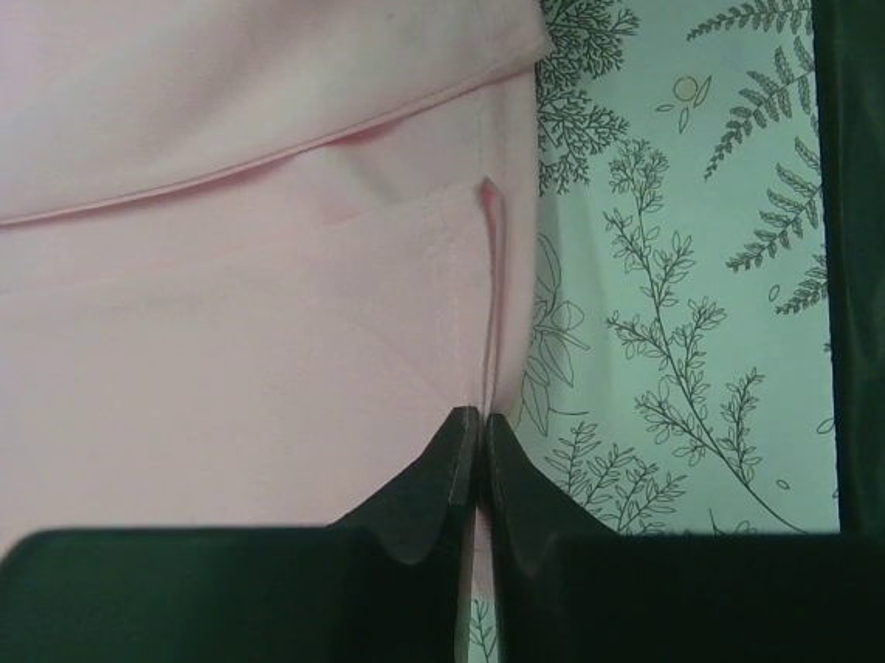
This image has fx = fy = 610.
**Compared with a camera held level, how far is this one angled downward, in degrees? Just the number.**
80

